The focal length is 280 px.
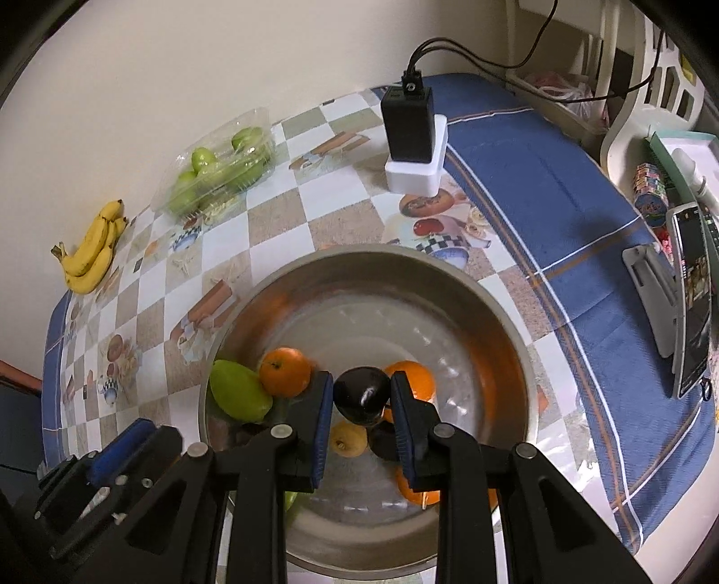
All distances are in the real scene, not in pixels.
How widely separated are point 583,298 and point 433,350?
137 mm

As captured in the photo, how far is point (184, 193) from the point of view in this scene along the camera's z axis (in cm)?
27.4

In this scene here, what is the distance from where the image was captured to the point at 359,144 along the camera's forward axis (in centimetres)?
29.1

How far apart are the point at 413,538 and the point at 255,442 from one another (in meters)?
0.142

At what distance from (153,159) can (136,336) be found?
0.312m

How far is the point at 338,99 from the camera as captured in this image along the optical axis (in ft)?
1.136

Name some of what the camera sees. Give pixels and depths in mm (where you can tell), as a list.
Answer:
- white block (414,177): 223 mm
- bowl (368,260): 197 mm
- stand (650,299)

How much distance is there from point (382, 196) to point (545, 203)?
6.48 inches

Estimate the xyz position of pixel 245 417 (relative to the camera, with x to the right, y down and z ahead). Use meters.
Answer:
(-0.082, 0.079, 0.178)

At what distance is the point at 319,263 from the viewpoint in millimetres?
201

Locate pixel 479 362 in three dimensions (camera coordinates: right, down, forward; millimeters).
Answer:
(82, 36, 171)

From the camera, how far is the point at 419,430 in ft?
0.264

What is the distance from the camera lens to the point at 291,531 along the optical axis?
5.70 inches

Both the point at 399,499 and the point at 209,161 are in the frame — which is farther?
the point at 209,161

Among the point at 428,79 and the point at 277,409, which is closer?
the point at 277,409

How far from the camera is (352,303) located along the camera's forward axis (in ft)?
0.697

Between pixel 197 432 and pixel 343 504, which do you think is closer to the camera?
pixel 343 504

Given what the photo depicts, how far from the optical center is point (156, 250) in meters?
0.317
